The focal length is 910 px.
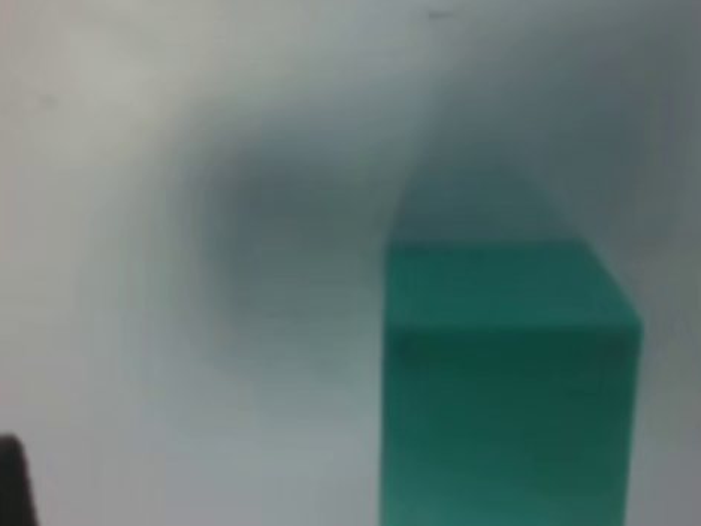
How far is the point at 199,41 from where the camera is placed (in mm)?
153

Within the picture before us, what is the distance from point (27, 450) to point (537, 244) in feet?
0.339

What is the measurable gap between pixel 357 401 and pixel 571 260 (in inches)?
1.86

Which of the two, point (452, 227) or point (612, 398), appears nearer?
point (612, 398)

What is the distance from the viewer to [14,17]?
0.153 meters

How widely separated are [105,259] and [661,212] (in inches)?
3.93

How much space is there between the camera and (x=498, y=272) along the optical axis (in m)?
0.155

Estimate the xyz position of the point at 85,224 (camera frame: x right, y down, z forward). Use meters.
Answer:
(-0.047, -0.007, 0.163)

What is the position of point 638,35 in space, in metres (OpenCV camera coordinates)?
(0.048, -0.038, 0.151)

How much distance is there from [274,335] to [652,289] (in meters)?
0.070

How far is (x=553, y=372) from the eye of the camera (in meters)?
0.134

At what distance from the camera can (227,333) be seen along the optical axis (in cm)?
16.8

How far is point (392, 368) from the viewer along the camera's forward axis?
13.4 centimetres

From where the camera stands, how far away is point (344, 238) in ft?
0.544

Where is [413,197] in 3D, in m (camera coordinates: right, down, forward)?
(0.011, -0.012, 0.162)

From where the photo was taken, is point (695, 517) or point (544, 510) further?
point (695, 517)

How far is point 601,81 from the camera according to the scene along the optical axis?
0.154m

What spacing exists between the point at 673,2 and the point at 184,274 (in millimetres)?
96

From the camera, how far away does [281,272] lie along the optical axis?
0.165 meters

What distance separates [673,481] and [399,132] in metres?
0.085

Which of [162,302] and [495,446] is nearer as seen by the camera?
[495,446]
